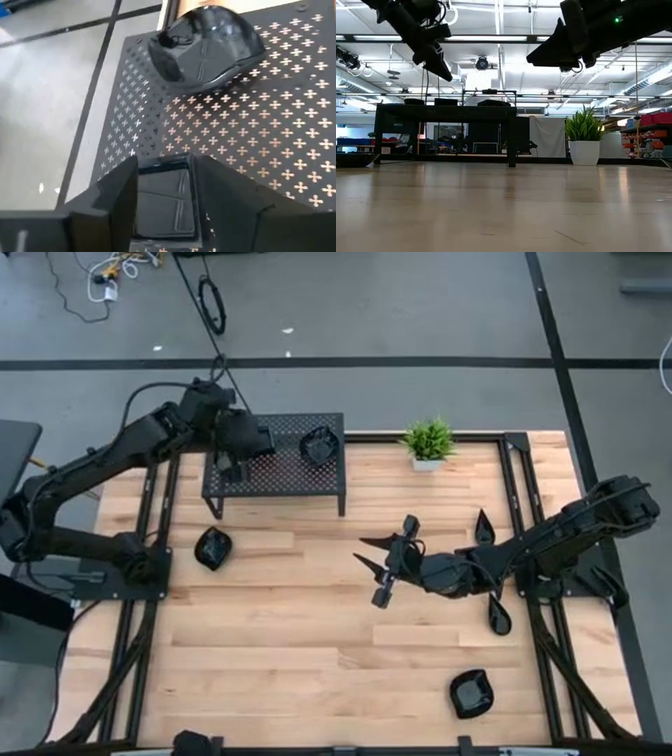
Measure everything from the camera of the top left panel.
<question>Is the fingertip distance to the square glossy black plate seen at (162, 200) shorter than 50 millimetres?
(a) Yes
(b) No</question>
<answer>b</answer>
